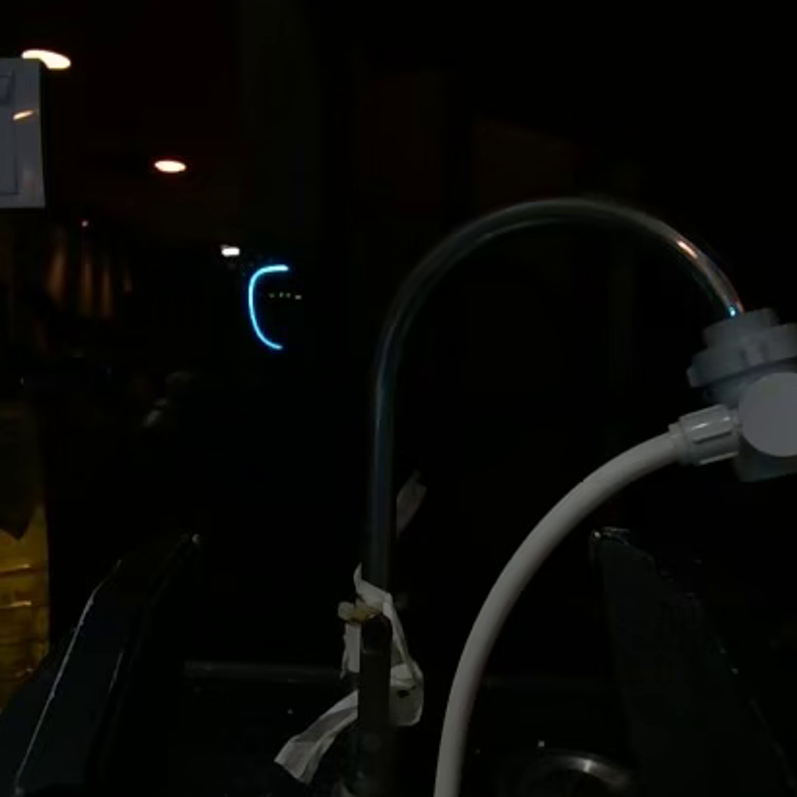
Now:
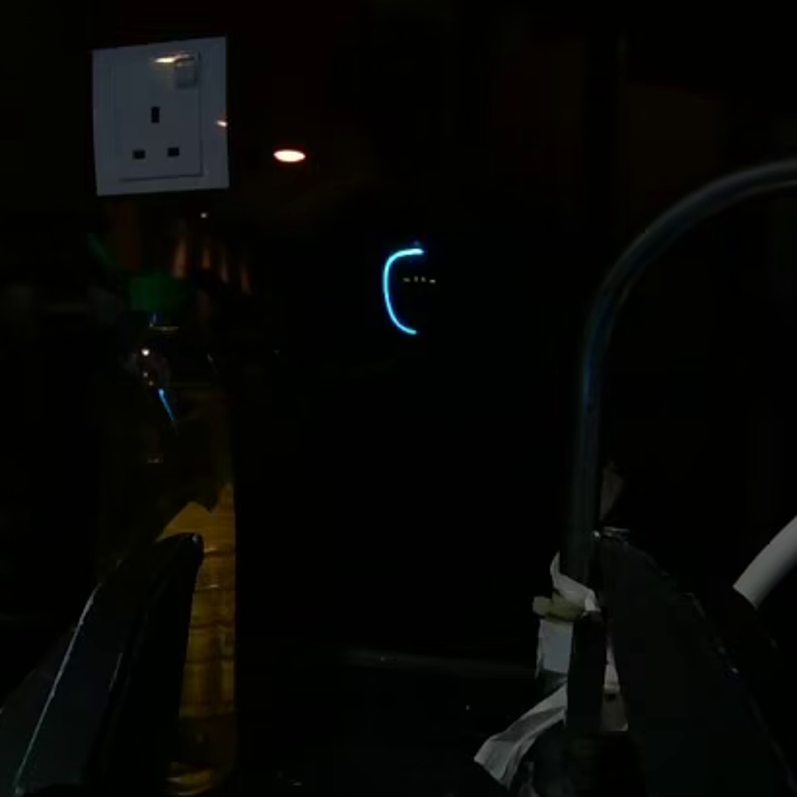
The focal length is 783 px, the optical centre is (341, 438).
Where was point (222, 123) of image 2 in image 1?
[37, 142]
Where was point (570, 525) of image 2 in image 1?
[370, 534]
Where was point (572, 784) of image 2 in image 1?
[374, 778]
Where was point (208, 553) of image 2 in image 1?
[17, 571]
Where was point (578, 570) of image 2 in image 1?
[378, 576]
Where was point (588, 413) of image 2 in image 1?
[379, 429]
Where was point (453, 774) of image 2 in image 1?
[273, 776]
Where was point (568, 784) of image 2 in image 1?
[371, 778]
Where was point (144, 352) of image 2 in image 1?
out of view
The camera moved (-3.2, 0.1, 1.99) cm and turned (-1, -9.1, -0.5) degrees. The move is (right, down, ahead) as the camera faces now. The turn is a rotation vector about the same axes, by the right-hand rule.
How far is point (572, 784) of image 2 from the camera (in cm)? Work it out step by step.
In image 1: (374, 778)
Lens distortion: small
With the camera's turn undone = (374, 778) rotated by (1, 9.1, 0.5) degrees = (497, 769)
Shift in x = 497 - 572 = -75 px
Pixels from centre = 497 - 341 = 156 px
Depth = (focal length * move right - pixels from centre * move ahead) / shift = (783 * (-3.2) - 156 * 1.99) / (-75) = (-2505.6 - 310.44) / (-75) = -2816.04 / (-75) = 37.5 cm
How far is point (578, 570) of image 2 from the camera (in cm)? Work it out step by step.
In image 1: (378, 576)
Lens distortion: small
With the camera's turn undone = (378, 576) rotated by (1, 9.1, 0.5) degrees = (503, 565)
Shift in x = 503 - 578 = -75 px
Pixels from centre = 503 - 341 = 162 px
Depth = (focal length * move right - pixels from centre * move ahead) / shift = (783 * (-3.2) - 162 * 1.99) / (-75) = (-2505.6 - 322.38) / (-75) = -2827.98 / (-75) = 37.7 cm
